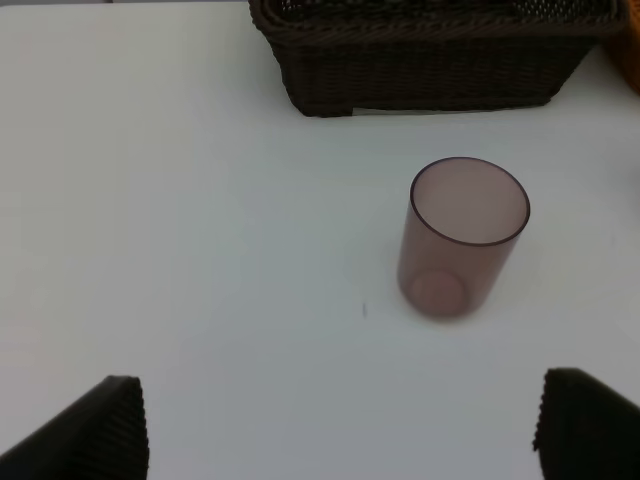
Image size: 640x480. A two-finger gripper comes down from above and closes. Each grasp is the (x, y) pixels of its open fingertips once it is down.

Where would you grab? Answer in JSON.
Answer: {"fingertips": [[388, 206], [533, 254]]}

